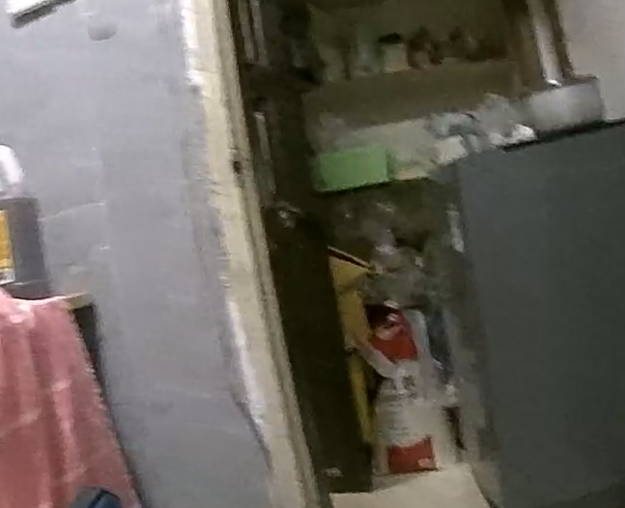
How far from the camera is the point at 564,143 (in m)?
1.100

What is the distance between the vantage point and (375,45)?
2.052 meters

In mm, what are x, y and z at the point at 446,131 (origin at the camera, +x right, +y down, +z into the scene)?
(478, -451, 2092)

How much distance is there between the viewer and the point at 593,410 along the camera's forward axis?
1.110 m

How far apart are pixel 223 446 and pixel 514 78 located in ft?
5.565

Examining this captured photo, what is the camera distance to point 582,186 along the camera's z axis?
3.606ft

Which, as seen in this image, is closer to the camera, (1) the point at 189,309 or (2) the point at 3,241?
(2) the point at 3,241

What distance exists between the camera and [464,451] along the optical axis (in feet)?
5.476

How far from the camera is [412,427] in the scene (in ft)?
5.473

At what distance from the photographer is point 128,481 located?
766 millimetres

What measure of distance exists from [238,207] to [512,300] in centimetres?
59.7

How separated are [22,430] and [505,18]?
197.4cm

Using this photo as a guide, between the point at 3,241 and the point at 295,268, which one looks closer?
the point at 3,241

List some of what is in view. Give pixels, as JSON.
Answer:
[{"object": "open doorway", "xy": [431, 194]}]

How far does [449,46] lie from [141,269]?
158.1 cm

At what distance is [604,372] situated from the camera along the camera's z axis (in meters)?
1.102

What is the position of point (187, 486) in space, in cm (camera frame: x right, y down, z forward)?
(-19.3, 34.2, 83.0)

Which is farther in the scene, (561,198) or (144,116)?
(561,198)
